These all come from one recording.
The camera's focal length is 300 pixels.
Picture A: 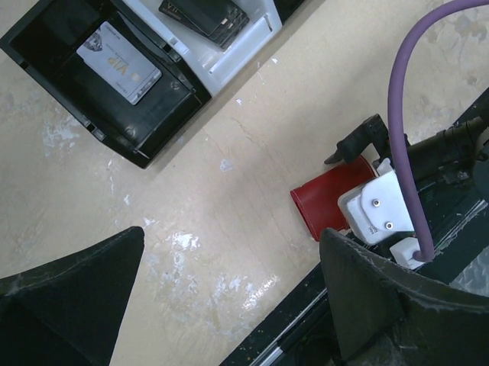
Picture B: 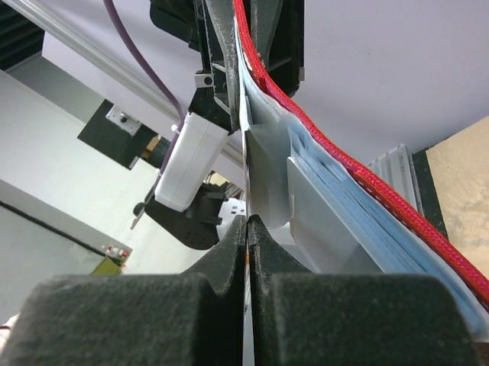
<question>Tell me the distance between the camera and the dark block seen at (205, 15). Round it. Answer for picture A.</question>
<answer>Estimated at 14 inches.</answer>
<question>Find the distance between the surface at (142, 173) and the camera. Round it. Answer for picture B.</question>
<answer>The camera is 117 inches from the surface at (142, 173).</answer>
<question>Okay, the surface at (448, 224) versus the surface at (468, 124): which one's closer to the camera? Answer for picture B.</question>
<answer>The surface at (448, 224).</answer>
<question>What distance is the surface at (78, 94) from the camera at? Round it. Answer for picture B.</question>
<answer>Roughly 115 inches.</answer>
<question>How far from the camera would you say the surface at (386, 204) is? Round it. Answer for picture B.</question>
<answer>3 inches, roughly.</answer>
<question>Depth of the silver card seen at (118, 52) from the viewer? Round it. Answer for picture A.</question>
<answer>It's roughly 14 inches from the lens.</answer>
